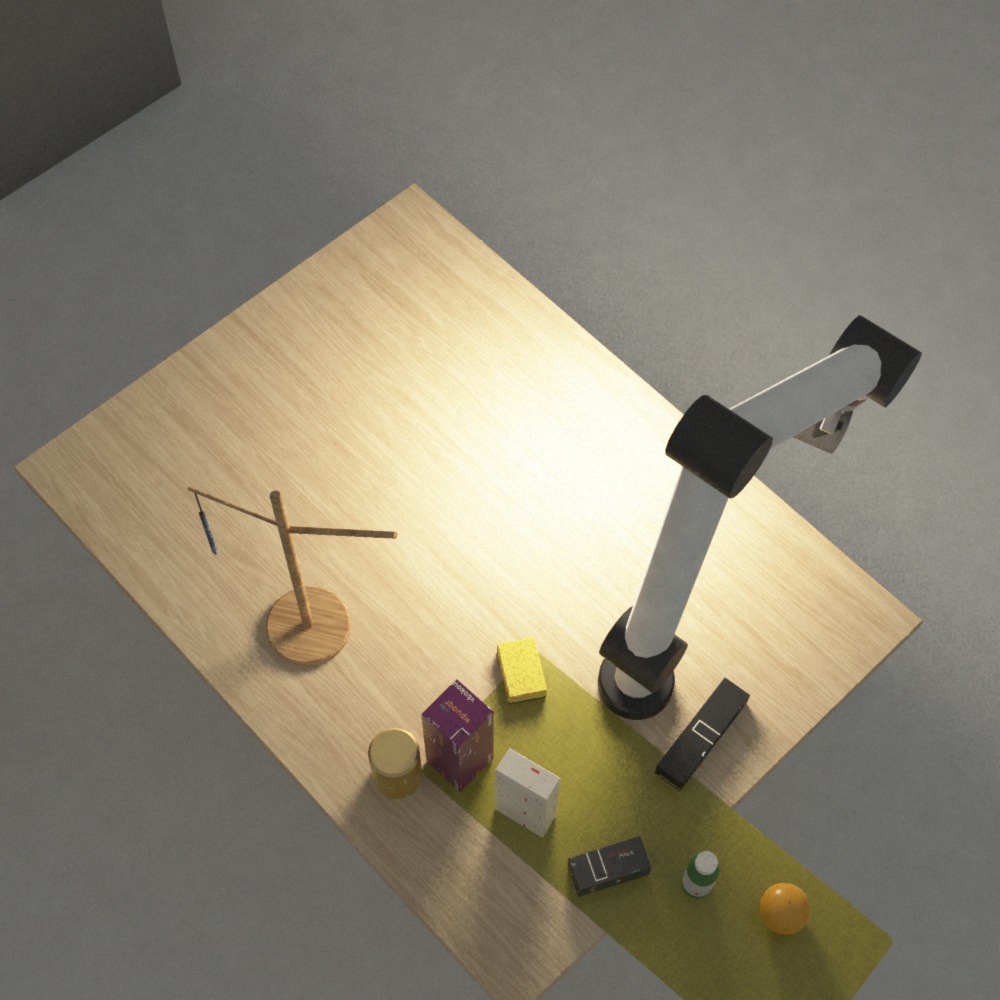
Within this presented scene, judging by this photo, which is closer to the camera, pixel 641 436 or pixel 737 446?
pixel 737 446

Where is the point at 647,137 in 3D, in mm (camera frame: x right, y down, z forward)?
(357, -878, 3716)

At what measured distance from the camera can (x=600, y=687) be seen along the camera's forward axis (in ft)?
7.646

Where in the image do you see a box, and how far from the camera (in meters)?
(458,735), 2.113 meters

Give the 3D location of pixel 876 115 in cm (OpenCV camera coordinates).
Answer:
(92.1, -94.1, 375.5)

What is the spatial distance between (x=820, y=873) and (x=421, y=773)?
0.973 meters

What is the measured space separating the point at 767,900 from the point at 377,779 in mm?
579

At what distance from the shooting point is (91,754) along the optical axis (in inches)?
116.66

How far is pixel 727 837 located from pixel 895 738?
2.815 ft

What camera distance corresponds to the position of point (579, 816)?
226.6 centimetres

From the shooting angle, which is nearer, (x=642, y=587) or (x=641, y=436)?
(x=642, y=587)

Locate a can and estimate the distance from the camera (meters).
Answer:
(395, 763), 2.188 meters

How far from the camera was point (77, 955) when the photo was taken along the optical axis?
2782 millimetres

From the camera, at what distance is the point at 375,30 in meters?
3.878

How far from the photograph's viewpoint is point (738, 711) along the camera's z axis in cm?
231.6

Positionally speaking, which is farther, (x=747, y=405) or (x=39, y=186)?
(x=39, y=186)

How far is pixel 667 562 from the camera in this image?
2.009m

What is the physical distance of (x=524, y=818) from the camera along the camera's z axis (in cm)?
222.3

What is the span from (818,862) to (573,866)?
855 millimetres
